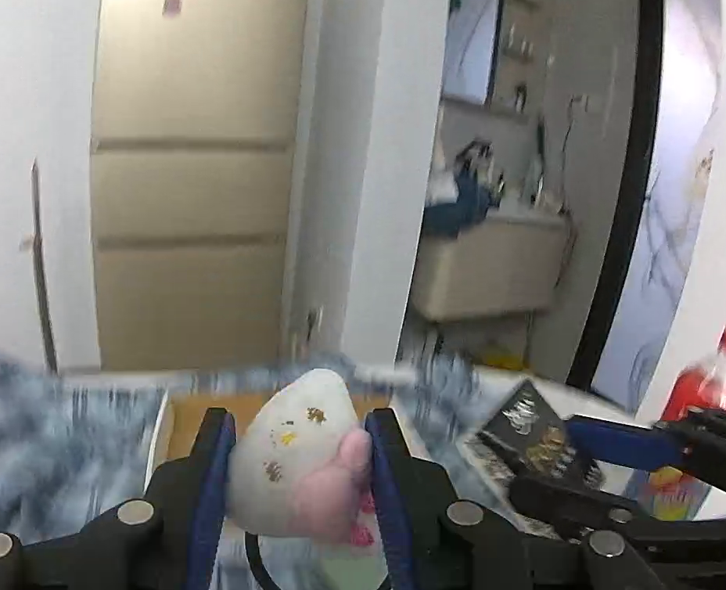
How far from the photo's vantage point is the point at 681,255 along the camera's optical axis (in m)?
1.684

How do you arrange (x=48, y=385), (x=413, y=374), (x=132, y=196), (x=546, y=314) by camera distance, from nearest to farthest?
(x=48, y=385) < (x=413, y=374) < (x=132, y=196) < (x=546, y=314)

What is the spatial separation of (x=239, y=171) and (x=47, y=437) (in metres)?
0.912

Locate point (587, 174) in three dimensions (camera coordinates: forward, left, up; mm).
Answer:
(2036, -1064, 556)

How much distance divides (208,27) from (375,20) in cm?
54.7

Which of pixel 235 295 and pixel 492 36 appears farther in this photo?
pixel 492 36

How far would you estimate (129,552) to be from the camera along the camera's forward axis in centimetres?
6.0

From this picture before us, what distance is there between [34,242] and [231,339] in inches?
25.46

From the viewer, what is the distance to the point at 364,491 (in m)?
0.104

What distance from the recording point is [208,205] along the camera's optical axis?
1.165m

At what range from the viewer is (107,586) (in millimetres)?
52

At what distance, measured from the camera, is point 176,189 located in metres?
1.111

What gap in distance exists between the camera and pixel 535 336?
2396mm

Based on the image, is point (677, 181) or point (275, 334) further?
point (677, 181)

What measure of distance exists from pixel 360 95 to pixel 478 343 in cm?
155.1

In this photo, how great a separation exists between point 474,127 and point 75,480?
2093 mm

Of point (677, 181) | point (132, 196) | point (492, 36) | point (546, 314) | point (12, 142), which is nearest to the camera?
point (132, 196)

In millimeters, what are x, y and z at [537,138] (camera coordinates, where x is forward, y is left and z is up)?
(2260, -907, 790)

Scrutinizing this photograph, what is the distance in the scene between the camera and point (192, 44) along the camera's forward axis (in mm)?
993

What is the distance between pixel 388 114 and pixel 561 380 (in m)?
1.587

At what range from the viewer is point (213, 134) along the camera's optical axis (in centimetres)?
110.3

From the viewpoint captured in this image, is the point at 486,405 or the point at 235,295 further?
the point at 235,295

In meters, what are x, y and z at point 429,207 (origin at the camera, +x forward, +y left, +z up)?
(1.612, -0.228, 0.295)
